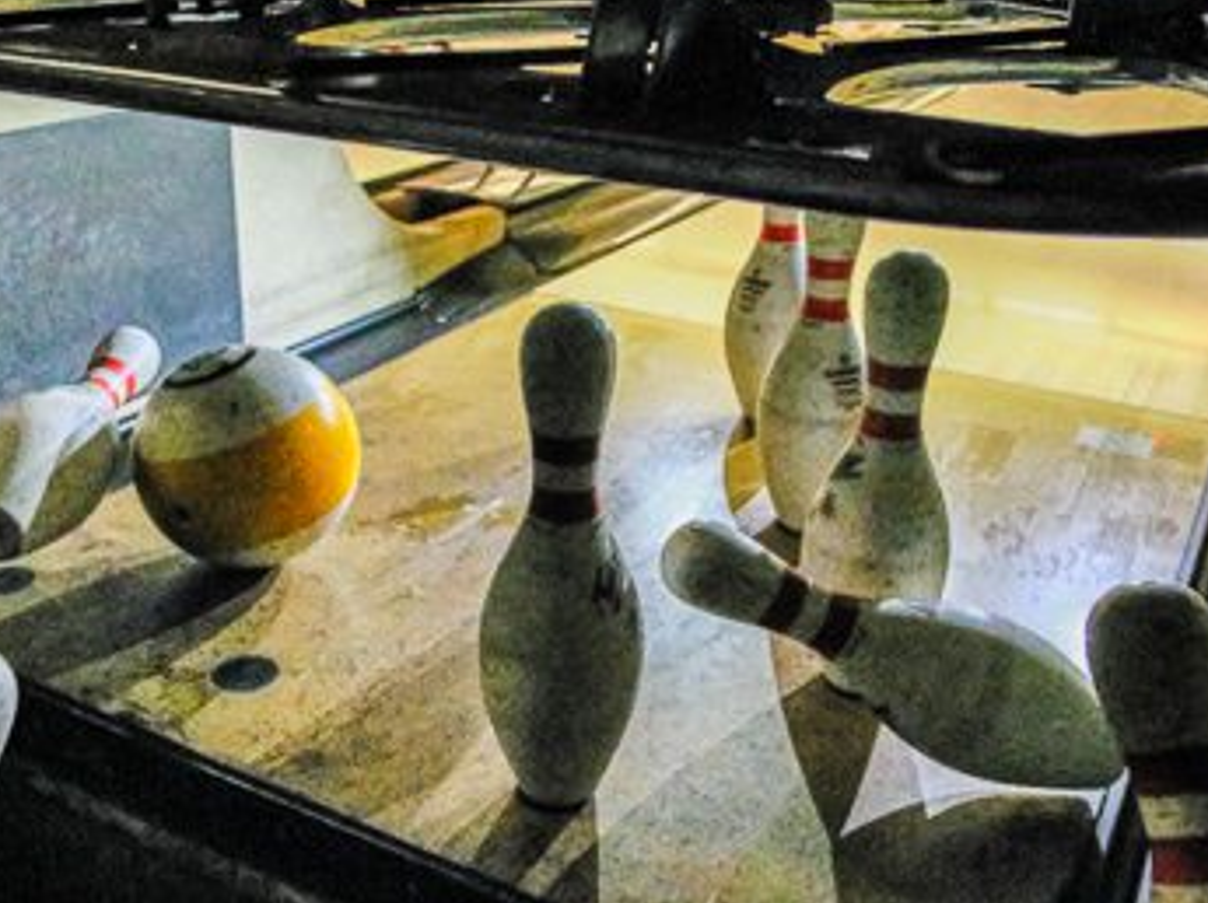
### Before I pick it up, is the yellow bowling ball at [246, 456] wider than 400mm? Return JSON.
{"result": false}

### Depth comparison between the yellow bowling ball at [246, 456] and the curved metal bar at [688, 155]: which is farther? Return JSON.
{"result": "yellow bowling ball"}

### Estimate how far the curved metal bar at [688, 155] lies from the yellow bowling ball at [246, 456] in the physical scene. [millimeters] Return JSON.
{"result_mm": 736}

